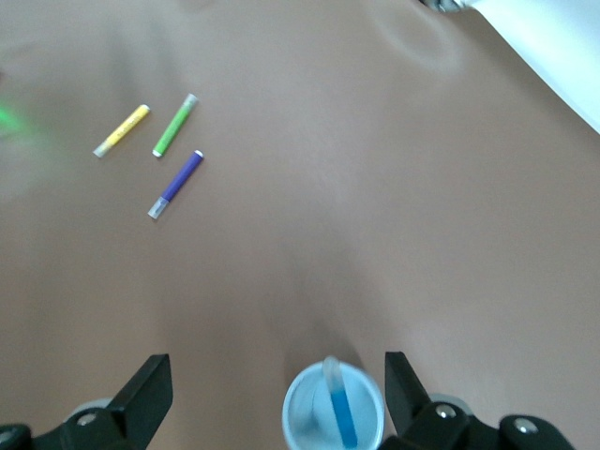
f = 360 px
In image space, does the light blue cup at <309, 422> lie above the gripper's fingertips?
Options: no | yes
no
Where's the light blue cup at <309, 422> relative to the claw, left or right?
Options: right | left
right
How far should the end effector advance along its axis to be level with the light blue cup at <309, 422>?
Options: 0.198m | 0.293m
0.198m
